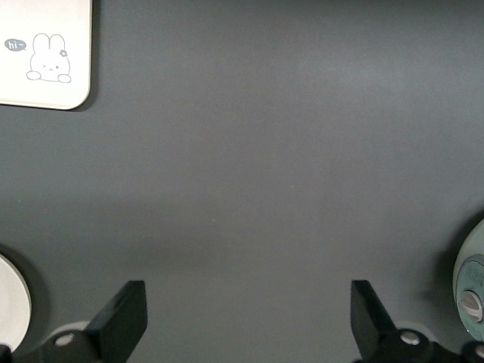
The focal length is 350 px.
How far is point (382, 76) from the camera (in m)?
0.50
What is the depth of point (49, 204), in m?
0.51
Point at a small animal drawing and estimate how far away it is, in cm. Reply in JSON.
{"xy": [49, 61], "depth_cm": 47.2}
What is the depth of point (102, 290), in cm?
52.9
